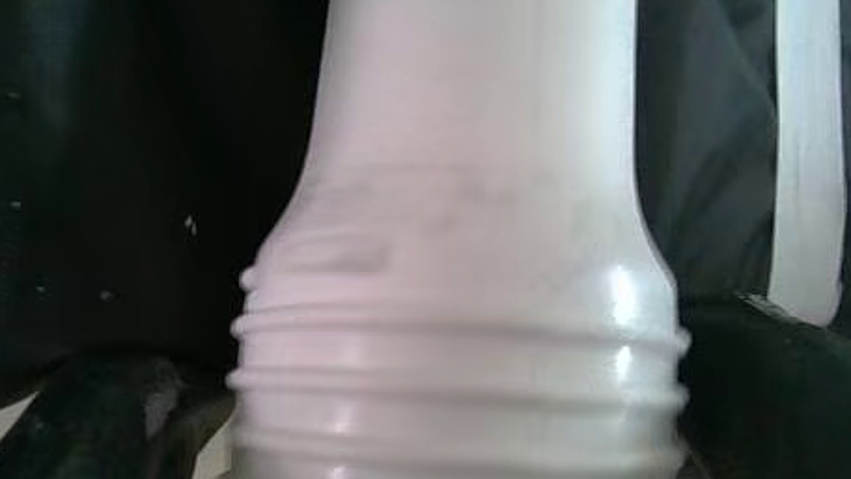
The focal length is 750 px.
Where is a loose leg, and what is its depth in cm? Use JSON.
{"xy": [473, 252], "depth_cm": 6.5}
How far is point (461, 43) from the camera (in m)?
0.074
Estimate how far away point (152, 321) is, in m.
0.093
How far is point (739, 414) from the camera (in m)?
0.074
